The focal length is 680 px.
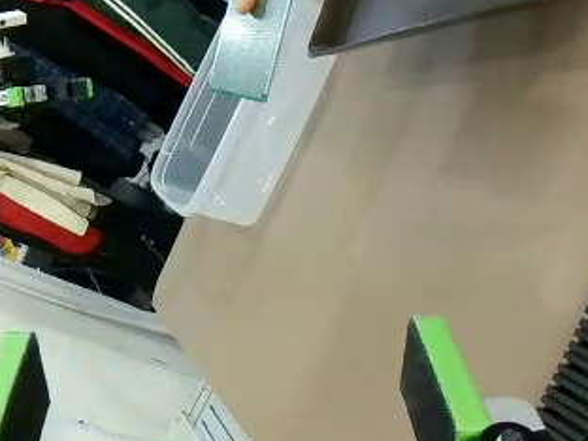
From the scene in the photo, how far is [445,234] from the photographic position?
0.574 m

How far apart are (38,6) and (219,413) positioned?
1.306 m

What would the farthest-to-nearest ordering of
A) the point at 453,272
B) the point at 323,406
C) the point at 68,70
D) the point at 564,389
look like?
the point at 68,70
the point at 323,406
the point at 453,272
the point at 564,389

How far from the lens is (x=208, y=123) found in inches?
37.67

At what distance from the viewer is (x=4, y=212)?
205.2 cm

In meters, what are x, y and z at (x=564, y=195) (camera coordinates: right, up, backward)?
(0.200, 0.015, -0.475)

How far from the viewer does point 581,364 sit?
0.398 m

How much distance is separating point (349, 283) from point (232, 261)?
26.2cm

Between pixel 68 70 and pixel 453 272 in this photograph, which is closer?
pixel 453 272

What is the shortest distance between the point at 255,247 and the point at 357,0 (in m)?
0.327

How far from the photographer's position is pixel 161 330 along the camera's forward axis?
2374 millimetres

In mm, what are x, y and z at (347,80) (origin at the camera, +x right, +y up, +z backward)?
(67, 169, -814)

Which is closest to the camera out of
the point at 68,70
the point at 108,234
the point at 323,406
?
the point at 323,406

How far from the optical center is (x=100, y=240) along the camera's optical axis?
2118 millimetres

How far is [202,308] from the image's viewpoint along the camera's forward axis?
0.913 m

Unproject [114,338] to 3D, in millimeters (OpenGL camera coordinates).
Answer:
(-568, -385, -2106)

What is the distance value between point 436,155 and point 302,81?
26.3cm

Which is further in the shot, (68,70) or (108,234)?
(108,234)

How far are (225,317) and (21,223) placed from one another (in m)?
1.467

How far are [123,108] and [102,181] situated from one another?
0.895 ft

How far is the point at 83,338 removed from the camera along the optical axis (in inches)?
78.53

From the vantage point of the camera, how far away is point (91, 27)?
5.999 ft

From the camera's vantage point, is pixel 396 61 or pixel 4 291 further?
pixel 4 291
